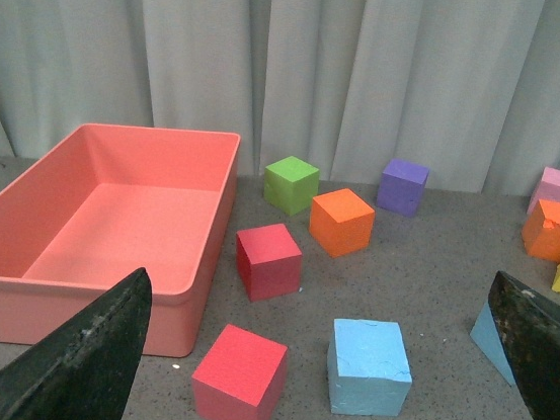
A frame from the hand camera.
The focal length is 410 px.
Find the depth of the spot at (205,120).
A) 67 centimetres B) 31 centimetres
A) 67 centimetres
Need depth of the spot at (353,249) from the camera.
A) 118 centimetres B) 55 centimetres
B) 55 centimetres
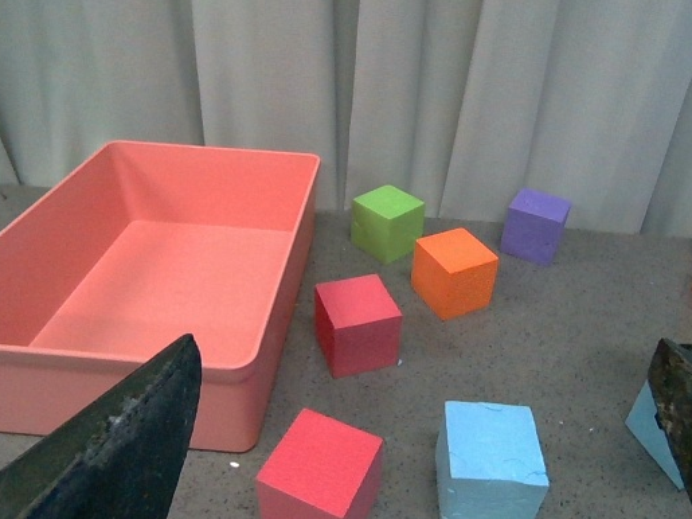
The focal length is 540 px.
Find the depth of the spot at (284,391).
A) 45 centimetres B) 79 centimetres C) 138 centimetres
A) 45 centimetres
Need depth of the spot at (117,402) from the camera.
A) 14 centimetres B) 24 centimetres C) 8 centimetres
C) 8 centimetres
